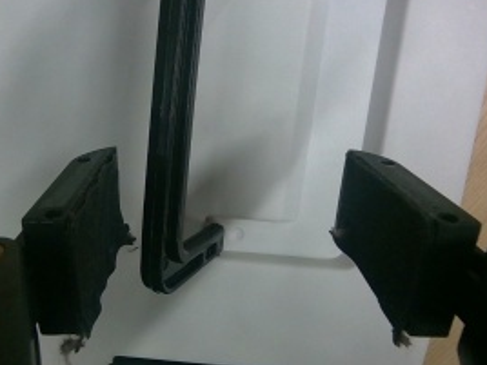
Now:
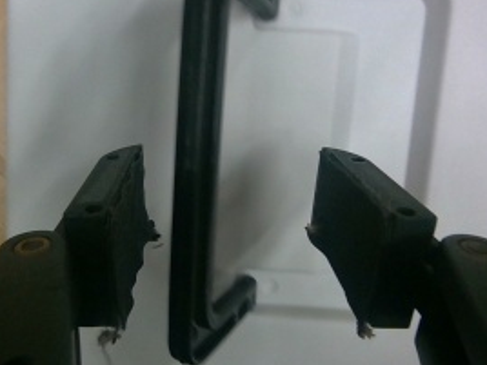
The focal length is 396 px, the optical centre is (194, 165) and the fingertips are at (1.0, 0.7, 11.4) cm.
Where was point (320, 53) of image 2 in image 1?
[292, 12]
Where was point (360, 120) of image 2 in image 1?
[326, 81]
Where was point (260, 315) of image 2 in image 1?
[227, 260]
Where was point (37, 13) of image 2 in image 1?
out of view
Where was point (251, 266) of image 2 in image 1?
[219, 213]
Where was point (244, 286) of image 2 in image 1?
[212, 230]
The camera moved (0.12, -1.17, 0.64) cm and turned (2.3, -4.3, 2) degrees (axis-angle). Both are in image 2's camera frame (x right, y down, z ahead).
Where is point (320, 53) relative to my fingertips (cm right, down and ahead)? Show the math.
Match in image 1: (292, 12)
Lens distortion: small
Corrected for the turn = (292, 12) rotated by (-2.3, 4.3, -2) degrees = (317, 23)
Parallax in y = 23 - 53 = -30 px
Pixels from centre = 23 - 165 = -142 px
Depth = (focal length * move down - pixels from centre * move ahead) / parallax = (396 * (-1.17) - (-142) * 0.64) / (-30) = (-463.32 - (-90.88)) / (-30) = -372.44 / (-30) = 12.4 cm
Right of the camera = (x - centre x) * depth / focal length = (320 - 194) * 12.4 / 396 = 3.9 cm
Down from the camera = (y - centre y) * depth / focal length = (53 - 165) * 12.4 / 396 = -3.5 cm
Offset = (right, down, depth) - fingertips = (3.9, -3.5, 12.4) - (1.0, 0.7, 11.4) = (2.9, -4.2, 1.0) cm
Between the fingers? no
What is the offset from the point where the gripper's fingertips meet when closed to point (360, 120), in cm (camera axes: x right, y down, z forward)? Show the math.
Match in image 1: (326, 81)
Lens distortion: small
Corrected for the turn = (326, 81) rotated by (-2.3, 4.3, -2) degrees = (356, 90)
Parallax in y = 90 - 120 = -30 px
Pixels from centre = 90 - 165 = -75 px
Depth = (focal length * move down - pixels from centre * move ahead) / parallax = (396 * (-1.17) - (-75) * 0.64) / (-30) = (-463.32 - (-48)) / (-30) = -415.32 / (-30) = 13.8 cm
Right of the camera = (x - centre x) * depth / focal length = (360 - 194) * 13.8 / 396 = 5.8 cm
Down from the camera = (y - centre y) * depth / focal length = (120 - 165) * 13.8 / 396 = -1.6 cm
Offset = (right, down, depth) - fingertips = (5.8, -1.6, 13.8) - (1.0, 0.7, 11.4) = (4.8, -2.3, 2.4) cm
Between the fingers? no
